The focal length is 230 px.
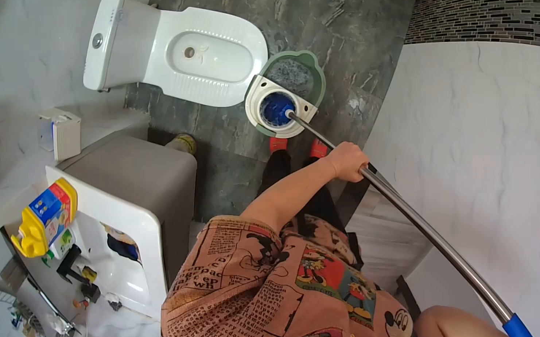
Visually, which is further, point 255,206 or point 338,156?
point 338,156

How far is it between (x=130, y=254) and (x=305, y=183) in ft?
2.166

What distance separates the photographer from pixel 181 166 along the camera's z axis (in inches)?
33.21

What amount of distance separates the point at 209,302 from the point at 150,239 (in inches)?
18.25

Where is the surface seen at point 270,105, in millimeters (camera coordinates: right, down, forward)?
(0, -258, 903)

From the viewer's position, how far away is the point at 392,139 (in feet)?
3.164

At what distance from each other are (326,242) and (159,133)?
44.72 inches

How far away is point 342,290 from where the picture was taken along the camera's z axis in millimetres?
220

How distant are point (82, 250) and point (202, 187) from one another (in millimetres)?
869

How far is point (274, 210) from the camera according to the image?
35.9 cm

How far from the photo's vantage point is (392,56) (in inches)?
39.70

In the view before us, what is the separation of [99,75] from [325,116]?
3.666 feet

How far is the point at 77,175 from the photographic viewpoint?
1213 mm

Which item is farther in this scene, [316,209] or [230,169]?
[230,169]

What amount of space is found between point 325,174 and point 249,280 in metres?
0.328

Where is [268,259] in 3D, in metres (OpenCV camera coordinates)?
(-0.003, 0.112, 0.262)

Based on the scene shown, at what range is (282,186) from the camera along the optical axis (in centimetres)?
41.7

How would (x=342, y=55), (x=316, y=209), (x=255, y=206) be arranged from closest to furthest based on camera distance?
(x=255, y=206), (x=316, y=209), (x=342, y=55)

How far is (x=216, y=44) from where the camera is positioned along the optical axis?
37.51 inches

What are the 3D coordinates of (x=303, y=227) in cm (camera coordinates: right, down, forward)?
(7.1, 12.7, 46.6)

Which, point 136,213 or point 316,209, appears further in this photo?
point 316,209

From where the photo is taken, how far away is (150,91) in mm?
1094

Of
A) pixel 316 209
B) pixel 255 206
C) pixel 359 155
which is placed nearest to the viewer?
pixel 255 206
